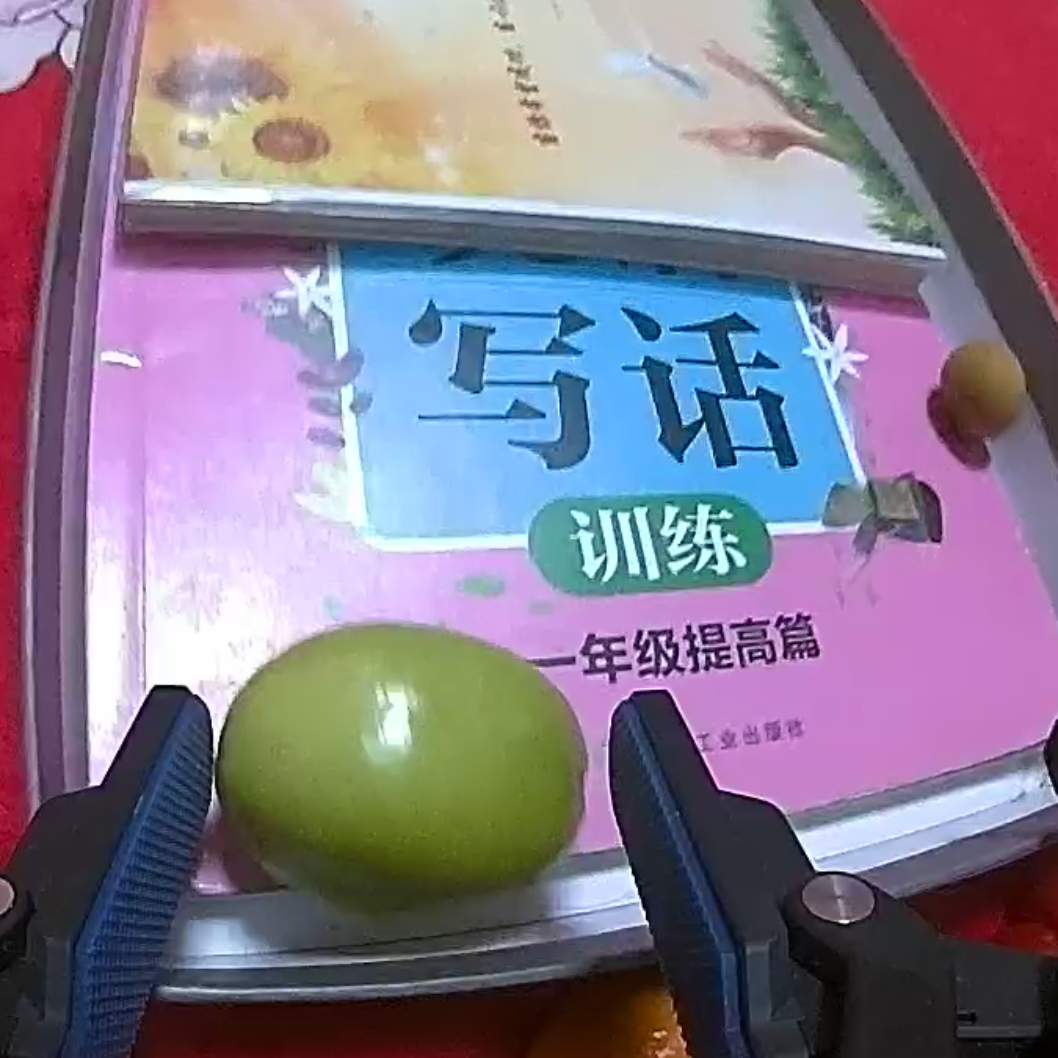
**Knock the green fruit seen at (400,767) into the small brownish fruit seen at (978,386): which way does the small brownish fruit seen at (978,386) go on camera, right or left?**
right

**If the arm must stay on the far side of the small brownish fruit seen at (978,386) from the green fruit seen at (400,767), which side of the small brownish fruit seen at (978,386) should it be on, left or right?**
right

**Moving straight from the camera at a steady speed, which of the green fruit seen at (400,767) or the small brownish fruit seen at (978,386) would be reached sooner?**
the green fruit

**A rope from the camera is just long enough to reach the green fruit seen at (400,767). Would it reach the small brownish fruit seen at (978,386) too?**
no

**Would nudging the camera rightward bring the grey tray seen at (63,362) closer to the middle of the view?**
no

